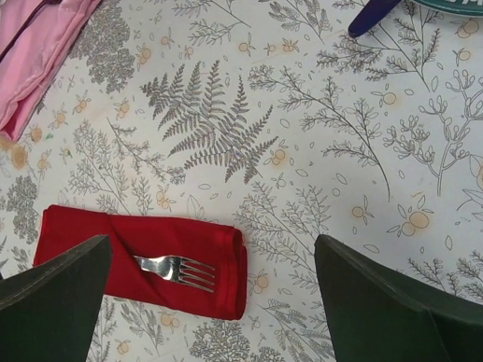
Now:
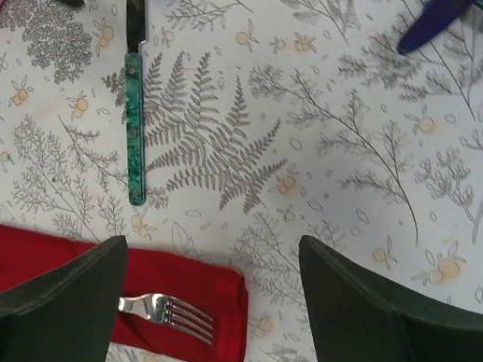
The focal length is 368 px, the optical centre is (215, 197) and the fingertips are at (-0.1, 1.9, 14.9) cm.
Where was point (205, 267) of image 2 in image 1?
[210, 225]
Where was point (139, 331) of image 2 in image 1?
[158, 289]
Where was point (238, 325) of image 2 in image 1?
[235, 273]
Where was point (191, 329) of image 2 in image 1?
[198, 283]
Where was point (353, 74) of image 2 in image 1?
[328, 64]
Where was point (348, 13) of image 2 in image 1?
[323, 20]
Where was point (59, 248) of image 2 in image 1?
[100, 221]
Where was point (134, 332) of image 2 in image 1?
[154, 290]
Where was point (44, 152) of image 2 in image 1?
[94, 146]
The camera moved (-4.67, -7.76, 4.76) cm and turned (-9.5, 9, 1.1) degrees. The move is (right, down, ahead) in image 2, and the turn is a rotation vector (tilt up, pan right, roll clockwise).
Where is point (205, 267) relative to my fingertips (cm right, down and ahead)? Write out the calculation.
Same point in image 1: (210, 225)
Lens distortion: small
Without the rotation = (210, 225) rotated by (9.5, -9, -1.1) degrees = (151, 164)
Parallax in y = 164 - 267 = -103 px
Pixels from centre = 164 - 197 = -33 px
Depth = (focal length * move down - pixels from centre * move ahead) / parallax = (368 * (-7.76) - (-33) * 4.76) / (-103) = (-2855.68 - (-157.08)) / (-103) = -2698.6 / (-103) = 26.2 cm
Right of the camera = (x - centre x) * depth / focal length = (205 - 215) * 26.2 / 368 = -0.7 cm
Down from the camera = (y - centre y) * depth / focal length = (267 - 197) * 26.2 / 368 = 5.0 cm
From the fingertips = (right, down, depth) - fingertips = (-0.7, 5.0, 26.2) - (-0.1, 1.9, 14.9) = (-0.6, 3.1, 11.3) cm
Between the fingers? no
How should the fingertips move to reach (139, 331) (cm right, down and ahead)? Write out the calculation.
Same point in image 1: (158, 289)
Lens distortion: small
Without the rotation = (158, 289) rotated by (9.5, -9, -1.1) degrees = (100, 230)
Parallax in y = 230 - 331 = -101 px
Pixels from centre = 230 - 197 = 33 px
Depth = (focal length * move down - pixels from centre * move ahead) / parallax = (368 * (-7.76) - 33 * 4.76) / (-101) = (-2855.68 - 157.08) / (-101) = -3012.76 / (-101) = 29.8 cm
Right of the camera = (x - centre x) * depth / focal length = (139 - 215) * 29.8 / 368 = -6.2 cm
Down from the camera = (y - centre y) * depth / focal length = (331 - 197) * 29.8 / 368 = 10.9 cm
From the fingertips = (right, down, depth) - fingertips = (-6.2, 10.9, 29.8) - (-0.1, 1.9, 14.9) = (-6.1, 9.0, 14.9) cm
Between the fingers? no
